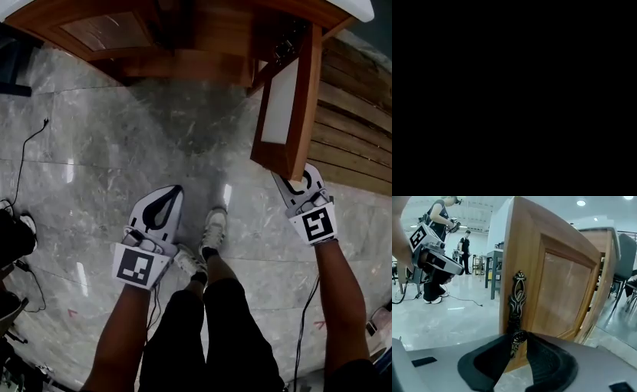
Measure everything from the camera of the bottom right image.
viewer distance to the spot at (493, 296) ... 1403 mm.
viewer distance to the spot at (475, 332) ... 734 mm.
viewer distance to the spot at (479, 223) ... 3965 mm.
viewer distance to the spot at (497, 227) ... 2840 mm.
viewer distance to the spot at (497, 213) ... 2541 mm.
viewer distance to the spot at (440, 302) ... 1057 mm.
